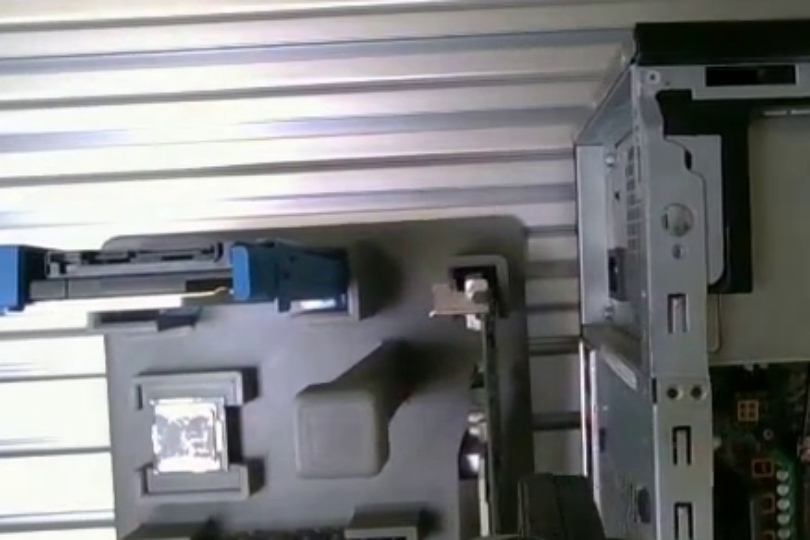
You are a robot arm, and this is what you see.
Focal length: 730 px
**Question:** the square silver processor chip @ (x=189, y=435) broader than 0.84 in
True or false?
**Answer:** true

